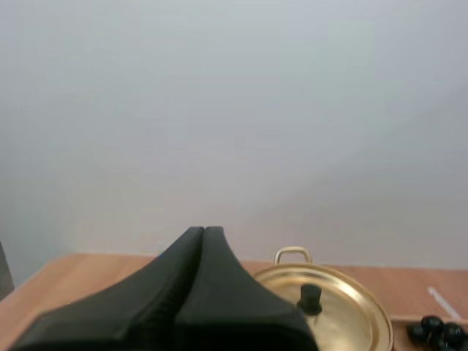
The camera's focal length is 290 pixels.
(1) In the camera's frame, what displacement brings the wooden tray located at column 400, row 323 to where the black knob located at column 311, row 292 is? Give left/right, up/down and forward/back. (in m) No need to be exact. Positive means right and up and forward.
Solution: (-0.14, 0.07, -0.07)
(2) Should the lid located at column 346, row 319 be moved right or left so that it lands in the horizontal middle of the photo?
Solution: left
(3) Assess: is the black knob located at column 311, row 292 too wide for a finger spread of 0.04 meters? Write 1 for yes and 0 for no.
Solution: 0
